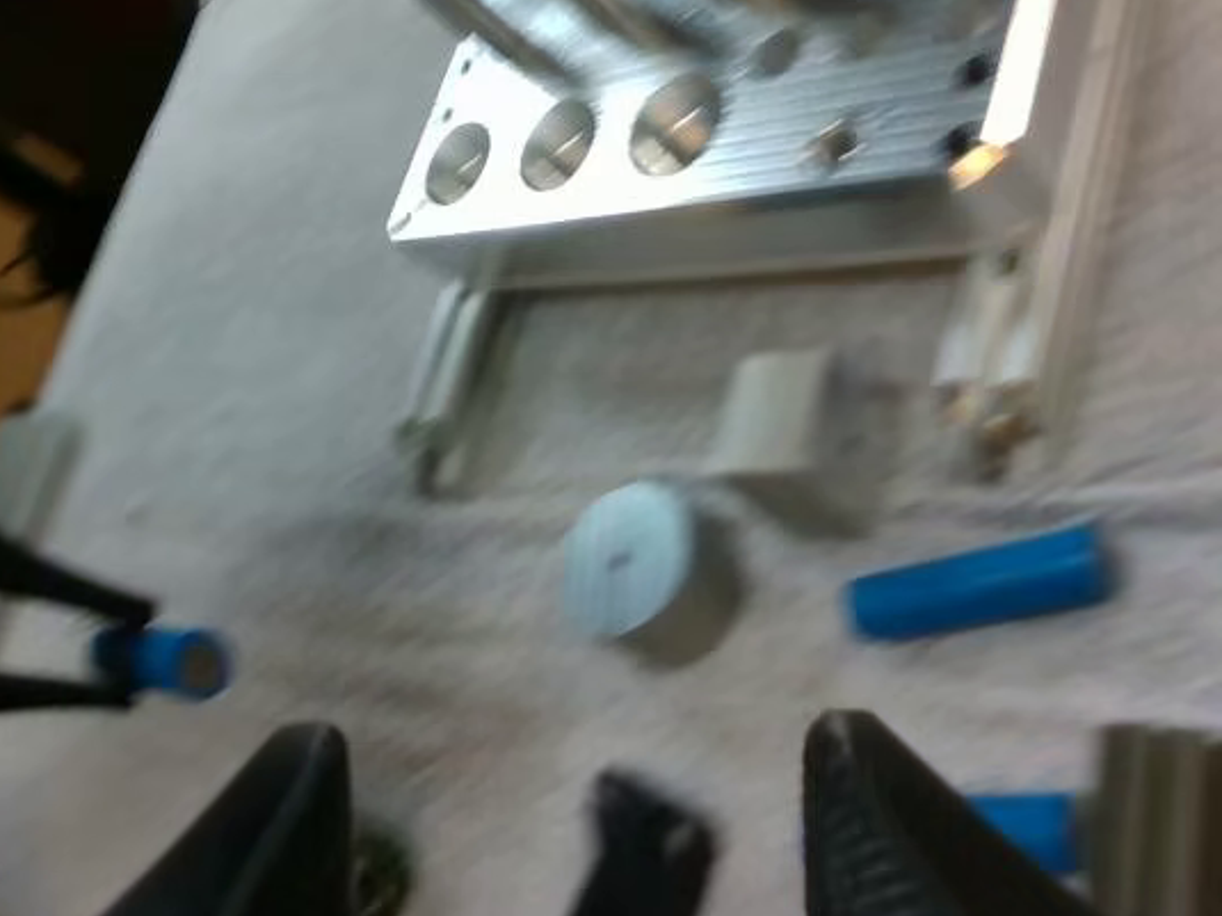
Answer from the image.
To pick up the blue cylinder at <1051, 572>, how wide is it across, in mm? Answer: My estimate is 18 millimeters.
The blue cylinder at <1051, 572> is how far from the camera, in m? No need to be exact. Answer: 0.33 meters.
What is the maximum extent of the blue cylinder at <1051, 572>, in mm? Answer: Approximately 65 millimeters.
